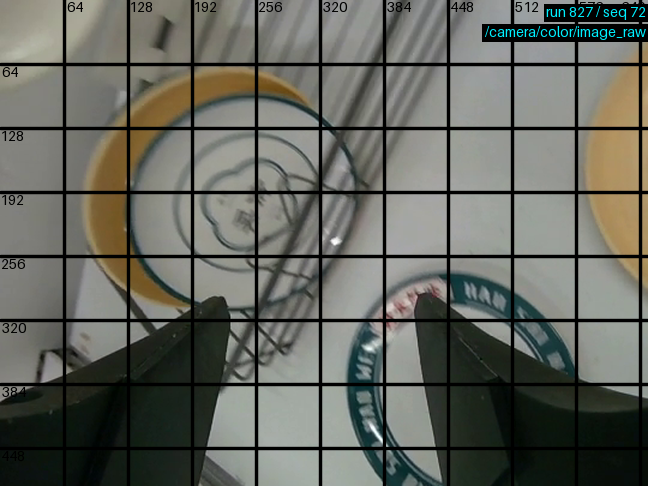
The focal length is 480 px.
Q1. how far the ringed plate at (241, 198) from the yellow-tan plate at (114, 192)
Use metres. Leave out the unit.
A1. 0.092

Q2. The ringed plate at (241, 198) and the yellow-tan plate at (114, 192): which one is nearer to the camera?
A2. yellow-tan plate

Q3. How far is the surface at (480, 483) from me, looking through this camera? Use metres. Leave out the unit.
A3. 0.082

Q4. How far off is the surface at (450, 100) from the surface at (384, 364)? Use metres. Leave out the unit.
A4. 0.218

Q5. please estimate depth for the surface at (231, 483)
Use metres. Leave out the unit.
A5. 0.489

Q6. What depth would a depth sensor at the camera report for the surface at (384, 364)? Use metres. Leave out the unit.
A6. 0.387

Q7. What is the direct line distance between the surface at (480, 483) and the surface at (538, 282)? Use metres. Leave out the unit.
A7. 0.265

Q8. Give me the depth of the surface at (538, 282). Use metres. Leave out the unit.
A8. 0.318

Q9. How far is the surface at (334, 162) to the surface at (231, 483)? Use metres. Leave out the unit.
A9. 0.348

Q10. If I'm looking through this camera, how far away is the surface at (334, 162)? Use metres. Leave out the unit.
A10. 0.371

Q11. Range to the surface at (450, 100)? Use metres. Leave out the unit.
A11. 0.370

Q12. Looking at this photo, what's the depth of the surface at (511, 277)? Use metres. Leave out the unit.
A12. 0.329

